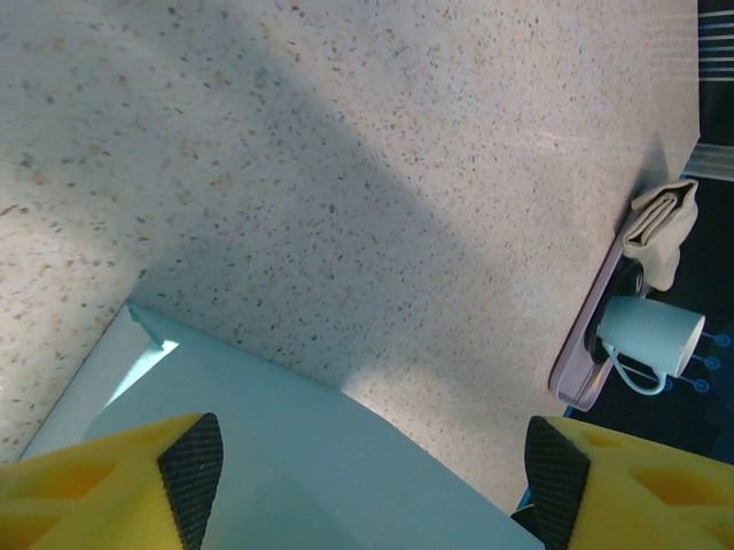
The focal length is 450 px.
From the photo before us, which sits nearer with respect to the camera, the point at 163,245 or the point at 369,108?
the point at 163,245

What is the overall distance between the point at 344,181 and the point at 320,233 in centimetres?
3.0

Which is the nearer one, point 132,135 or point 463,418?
point 132,135

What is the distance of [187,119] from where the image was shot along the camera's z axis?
0.171 metres

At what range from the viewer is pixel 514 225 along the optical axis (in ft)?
1.224

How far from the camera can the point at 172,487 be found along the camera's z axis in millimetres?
73

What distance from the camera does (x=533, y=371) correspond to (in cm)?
51.4

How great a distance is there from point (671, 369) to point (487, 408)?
0.820ft

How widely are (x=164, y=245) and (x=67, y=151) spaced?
0.155 ft

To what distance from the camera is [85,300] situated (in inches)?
6.53

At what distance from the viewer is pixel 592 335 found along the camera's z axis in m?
0.578

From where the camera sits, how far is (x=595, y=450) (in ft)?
0.239

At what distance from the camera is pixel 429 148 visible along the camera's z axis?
271 mm

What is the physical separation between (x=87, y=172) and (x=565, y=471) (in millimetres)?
168

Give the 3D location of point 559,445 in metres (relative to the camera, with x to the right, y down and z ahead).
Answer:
(0.034, 0.030, 0.078)

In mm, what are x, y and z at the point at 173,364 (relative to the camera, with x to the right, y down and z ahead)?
(-66, 31, 151)

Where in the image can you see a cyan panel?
(265, 460)
